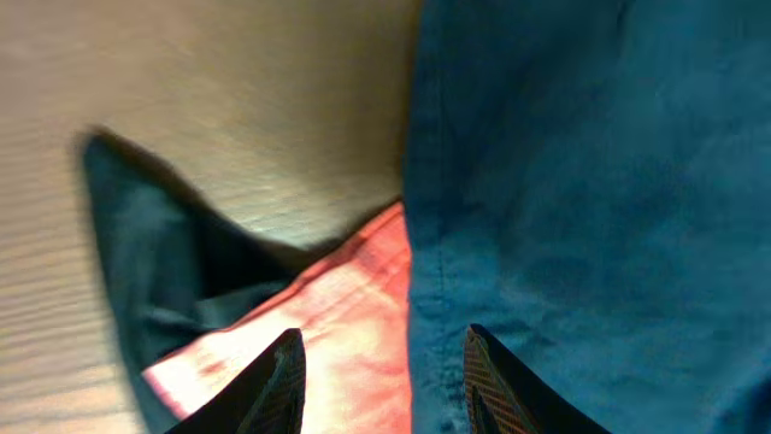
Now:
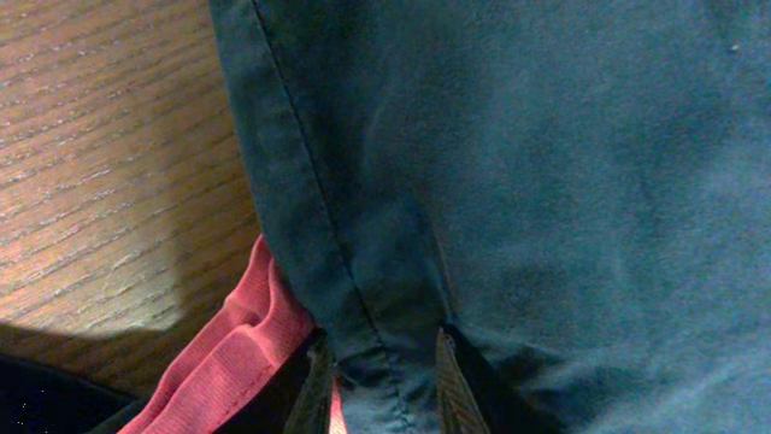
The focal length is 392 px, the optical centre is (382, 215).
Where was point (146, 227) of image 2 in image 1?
[334, 190]
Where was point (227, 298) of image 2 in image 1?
[367, 242]
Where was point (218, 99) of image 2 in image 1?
[393, 128]
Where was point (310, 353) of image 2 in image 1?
on the gripper
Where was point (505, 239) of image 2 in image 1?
[540, 245]
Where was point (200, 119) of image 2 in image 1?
[380, 137]
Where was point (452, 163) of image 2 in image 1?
[520, 196]
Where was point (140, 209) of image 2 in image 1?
[334, 179]
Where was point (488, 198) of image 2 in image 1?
[536, 220]
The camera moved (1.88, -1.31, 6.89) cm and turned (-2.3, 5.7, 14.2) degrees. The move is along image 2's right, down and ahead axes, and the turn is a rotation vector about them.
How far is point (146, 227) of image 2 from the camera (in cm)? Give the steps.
Same point in image 1: (334, 190)
Lens distortion: small
Corrected for the turn = (334, 190) rotated by (2.3, -5.7, -14.2) degrees = (287, 191)
Parallax in x = 287 - 146 = 141 px
Pixels from centre = 287 - 382 = -95 px
Depth = (focal length × move right - pixels from centre × move ahead) / parallax = (392 × 1.88 - (-95) × 6.89) / 141 = (736.96 - (-654.55)) / 141 = 1391.51 / 141 = 9.9 cm
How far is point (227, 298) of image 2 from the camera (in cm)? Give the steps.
Same point in image 1: (367, 242)
Lens distortion: small
Corrected for the turn = (367, 242) rotated by (2.3, -5.7, -14.2) degrees = (333, 234)
Parallax in x = 333 - 227 = 106 px
Pixels from centre = 333 - 382 = -49 px
Depth = (focal length × move right - pixels from centre × move ahead) / parallax = (392 × 1.88 - (-49) × 6.89) / 106 = (736.96 - (-337.61)) / 106 = 1074.57 / 106 = 10.1 cm
